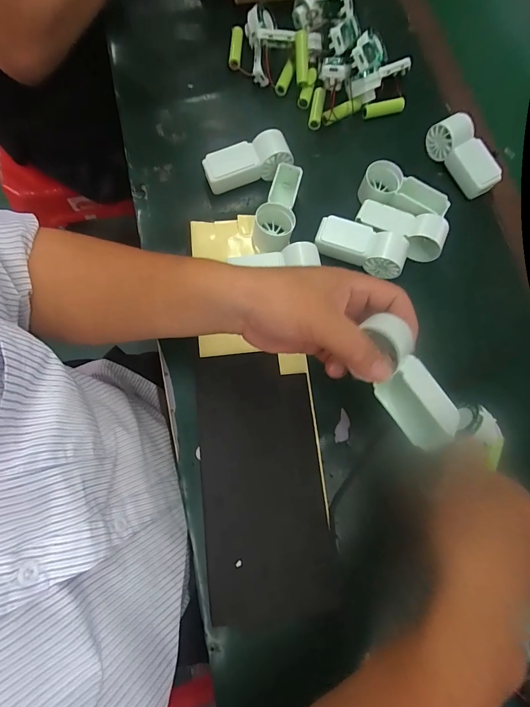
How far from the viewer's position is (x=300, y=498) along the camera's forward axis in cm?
32.5

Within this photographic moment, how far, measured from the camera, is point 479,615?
20.6cm

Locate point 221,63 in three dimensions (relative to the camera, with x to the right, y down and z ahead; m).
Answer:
(-0.055, -0.371, 0.453)

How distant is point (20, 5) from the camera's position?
1.070 ft

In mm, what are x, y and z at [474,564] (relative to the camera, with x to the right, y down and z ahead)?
(134, 135, 227)

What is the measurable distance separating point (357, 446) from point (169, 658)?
0.21 metres

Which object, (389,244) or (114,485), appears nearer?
(114,485)

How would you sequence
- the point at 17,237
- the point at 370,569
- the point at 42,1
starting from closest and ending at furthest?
the point at 17,237 < the point at 370,569 < the point at 42,1

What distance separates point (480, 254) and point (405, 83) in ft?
0.76

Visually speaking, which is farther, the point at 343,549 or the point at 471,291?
the point at 471,291

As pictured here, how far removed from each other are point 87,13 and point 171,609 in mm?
557

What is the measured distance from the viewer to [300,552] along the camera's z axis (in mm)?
308

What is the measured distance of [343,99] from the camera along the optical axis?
0.43 metres

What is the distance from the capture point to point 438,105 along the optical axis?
45.1cm

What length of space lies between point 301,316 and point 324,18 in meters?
0.44

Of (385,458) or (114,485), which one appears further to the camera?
(385,458)

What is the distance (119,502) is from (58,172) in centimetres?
63.4

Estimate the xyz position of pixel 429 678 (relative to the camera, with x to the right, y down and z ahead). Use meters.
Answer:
(0.092, 0.181, 0.198)

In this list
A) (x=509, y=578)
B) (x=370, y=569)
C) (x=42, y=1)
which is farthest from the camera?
(x=42, y=1)

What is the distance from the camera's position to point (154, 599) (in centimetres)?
25.7

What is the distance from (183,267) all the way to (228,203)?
6.96 inches

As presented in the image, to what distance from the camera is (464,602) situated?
0.21m

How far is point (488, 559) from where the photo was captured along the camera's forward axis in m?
0.23
